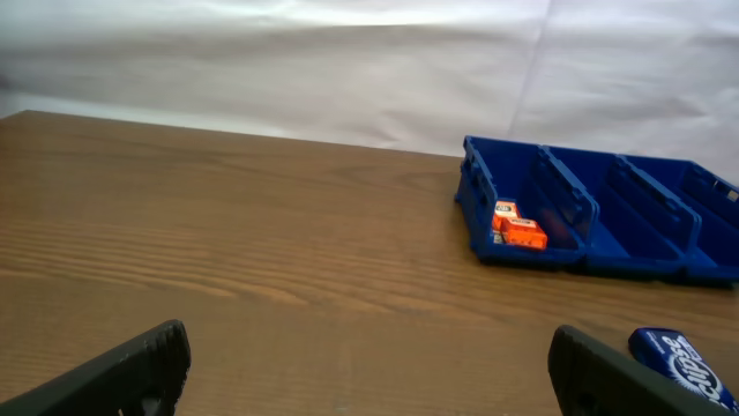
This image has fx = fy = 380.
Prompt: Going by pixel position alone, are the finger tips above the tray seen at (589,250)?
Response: No.

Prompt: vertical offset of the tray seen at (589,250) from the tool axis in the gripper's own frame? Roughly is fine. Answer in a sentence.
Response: It's 12 cm down in the gripper's frame.

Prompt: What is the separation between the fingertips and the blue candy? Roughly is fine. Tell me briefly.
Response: approx 31 cm

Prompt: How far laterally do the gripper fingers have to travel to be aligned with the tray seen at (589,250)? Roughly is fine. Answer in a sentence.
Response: My estimate is 20 cm right.

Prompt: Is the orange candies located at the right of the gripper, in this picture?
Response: Yes.

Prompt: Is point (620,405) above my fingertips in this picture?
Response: No.

